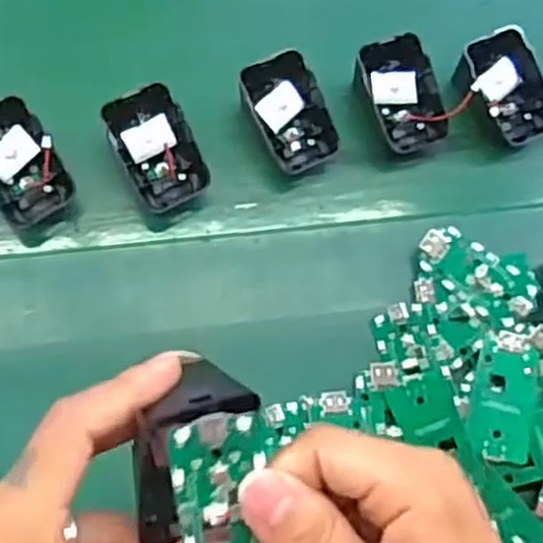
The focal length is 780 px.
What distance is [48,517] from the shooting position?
250mm

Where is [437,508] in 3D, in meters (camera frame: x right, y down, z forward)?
(0.052, 0.073, 0.264)

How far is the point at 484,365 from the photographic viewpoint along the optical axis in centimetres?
43.5

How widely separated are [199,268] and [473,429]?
0.538ft

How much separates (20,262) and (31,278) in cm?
1.2

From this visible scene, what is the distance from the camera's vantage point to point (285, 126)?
465mm

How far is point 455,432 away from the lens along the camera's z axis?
424mm

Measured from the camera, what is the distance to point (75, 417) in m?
0.260

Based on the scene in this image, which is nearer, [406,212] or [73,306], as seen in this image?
[73,306]

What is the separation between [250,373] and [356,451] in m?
0.161

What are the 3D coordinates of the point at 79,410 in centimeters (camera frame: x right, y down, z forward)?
(-6.3, 4.4, 26.1)

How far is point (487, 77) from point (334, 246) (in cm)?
15.1

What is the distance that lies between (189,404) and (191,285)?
157 mm

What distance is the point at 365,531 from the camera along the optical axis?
0.924 feet

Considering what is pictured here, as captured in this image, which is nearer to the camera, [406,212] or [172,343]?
[172,343]

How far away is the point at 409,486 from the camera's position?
0.267m

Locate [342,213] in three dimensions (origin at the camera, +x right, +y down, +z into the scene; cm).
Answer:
(4.2, -3.6, 47.0)

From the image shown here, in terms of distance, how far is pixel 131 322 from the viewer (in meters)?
0.422

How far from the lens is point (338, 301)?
446mm

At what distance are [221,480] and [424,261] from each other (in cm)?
21.4
